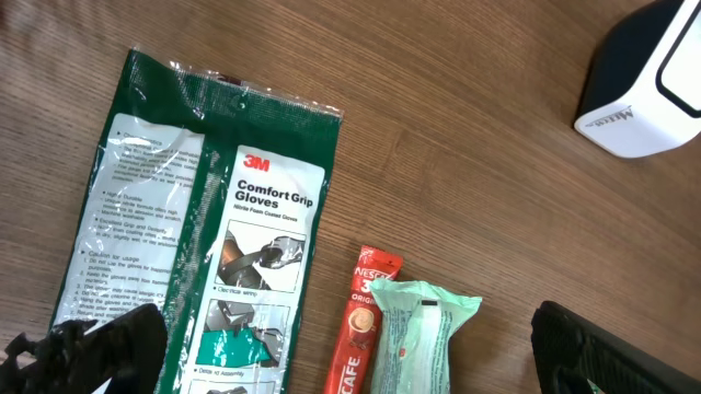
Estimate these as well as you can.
Which way is the red coffee stick at (378, 263) from the fingertips, left or right, and how far? Answer in metres. No need to be exact. Tell me briefly.
From here, 0.02 meters to the right.
How far would the fingers have to move in a straight line to touch the green packet at (210, 175)? Answer in metres. No need to be exact. Tell me briefly.
About 0.15 meters.
How far to go forward till I'm level with the red coffee stick at (378, 263)? Answer in metres. No need to be exact. Answer in a sentence.
I'd say 0.13 meters.
